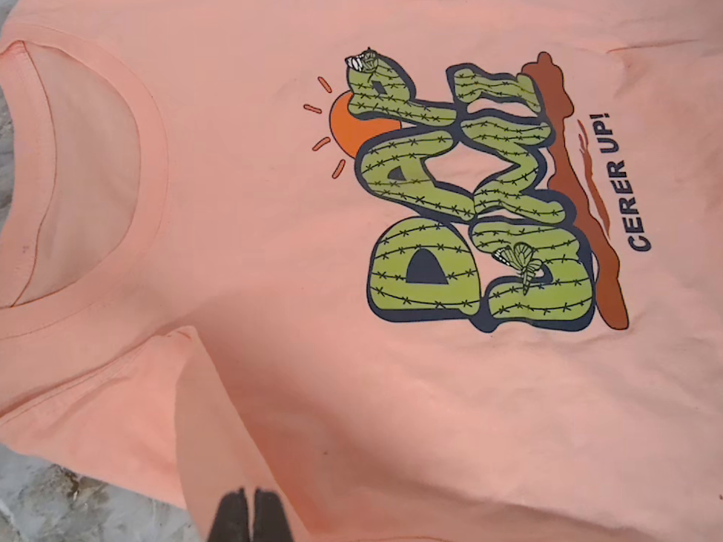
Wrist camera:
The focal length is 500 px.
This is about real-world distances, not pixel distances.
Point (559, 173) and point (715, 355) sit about fourteen centimetres from each other.
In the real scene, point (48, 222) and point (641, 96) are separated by forty-four centimetres, point to point.
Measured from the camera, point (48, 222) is twenty-seven centimetres away.
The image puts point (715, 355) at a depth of thirty-eight centimetres.
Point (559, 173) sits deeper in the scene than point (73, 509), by fifteen centimetres.
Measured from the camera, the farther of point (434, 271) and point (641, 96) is point (641, 96).
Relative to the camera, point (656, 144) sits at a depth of forty-two centimetres.
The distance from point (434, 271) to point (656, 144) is twenty-one centimetres.
